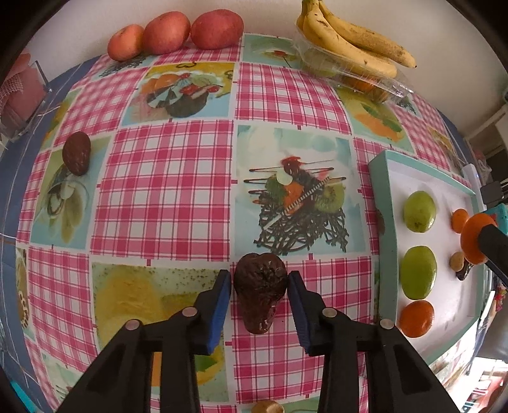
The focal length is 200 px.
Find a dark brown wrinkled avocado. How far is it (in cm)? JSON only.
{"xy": [260, 281], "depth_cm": 10.6}
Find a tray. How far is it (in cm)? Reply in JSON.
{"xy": [397, 175], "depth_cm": 17.0}
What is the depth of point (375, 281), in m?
0.145
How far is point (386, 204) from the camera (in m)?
0.136
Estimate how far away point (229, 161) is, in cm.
14.9
